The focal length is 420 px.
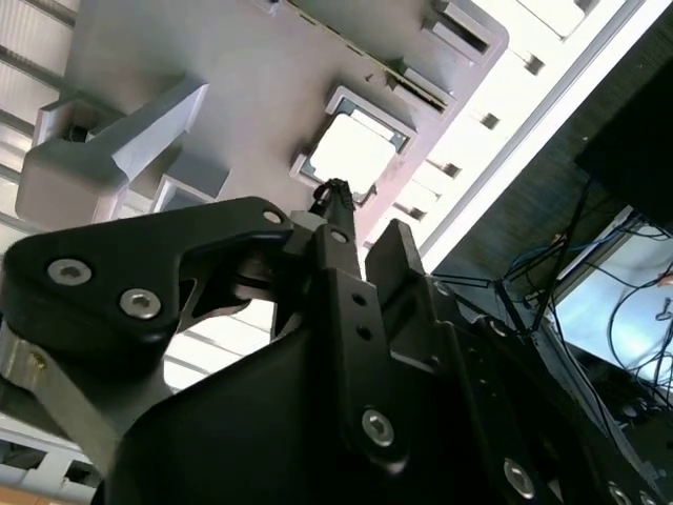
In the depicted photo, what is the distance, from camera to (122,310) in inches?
2.72

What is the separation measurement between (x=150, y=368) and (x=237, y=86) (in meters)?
0.216

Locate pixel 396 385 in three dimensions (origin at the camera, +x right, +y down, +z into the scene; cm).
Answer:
(1.1, 2.5, 7.6)

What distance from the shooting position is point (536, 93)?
0.260m

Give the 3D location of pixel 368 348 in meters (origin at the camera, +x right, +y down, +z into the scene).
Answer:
(0.006, 0.019, 0.081)

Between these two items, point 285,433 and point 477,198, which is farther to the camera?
point 477,198

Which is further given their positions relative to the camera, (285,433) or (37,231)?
(37,231)

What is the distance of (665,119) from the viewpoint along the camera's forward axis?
0.967m

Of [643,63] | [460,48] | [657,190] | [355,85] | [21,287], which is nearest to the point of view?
[21,287]

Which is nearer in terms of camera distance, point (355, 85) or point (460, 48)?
point (460, 48)

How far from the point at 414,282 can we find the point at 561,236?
1352 mm

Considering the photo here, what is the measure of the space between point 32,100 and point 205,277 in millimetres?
248

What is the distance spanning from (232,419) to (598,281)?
1401 mm

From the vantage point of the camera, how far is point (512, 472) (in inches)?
2.67

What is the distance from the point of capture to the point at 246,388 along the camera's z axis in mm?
70

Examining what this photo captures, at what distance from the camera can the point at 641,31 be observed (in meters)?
0.241

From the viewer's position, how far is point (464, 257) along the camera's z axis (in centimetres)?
134.7

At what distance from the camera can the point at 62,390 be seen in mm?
67

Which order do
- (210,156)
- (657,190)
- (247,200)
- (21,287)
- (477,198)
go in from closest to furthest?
(21,287) < (247,200) < (210,156) < (477,198) < (657,190)

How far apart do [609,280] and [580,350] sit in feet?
1.180

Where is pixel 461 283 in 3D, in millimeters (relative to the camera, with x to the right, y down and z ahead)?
(382, 104, 1266)

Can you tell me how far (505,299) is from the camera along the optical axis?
119.6cm

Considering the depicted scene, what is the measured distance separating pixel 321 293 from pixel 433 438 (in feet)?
0.127
